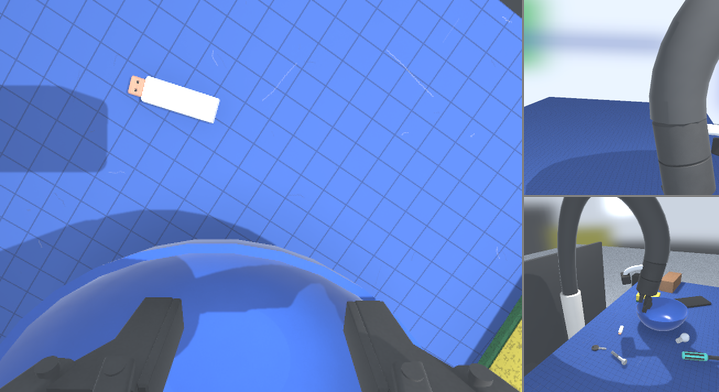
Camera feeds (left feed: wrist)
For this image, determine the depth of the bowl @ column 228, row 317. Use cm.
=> About 15.8 centimeters from the camera.
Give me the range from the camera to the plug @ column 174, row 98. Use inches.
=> Its depth is about 5.5 inches.
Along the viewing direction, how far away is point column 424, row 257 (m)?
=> It's roughly 0.160 meters from the lens.
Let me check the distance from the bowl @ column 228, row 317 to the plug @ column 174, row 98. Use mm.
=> The distance is about 110 millimeters.
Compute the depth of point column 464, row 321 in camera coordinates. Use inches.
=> Somewhere near 6.5 inches.
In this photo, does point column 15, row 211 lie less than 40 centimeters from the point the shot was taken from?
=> yes
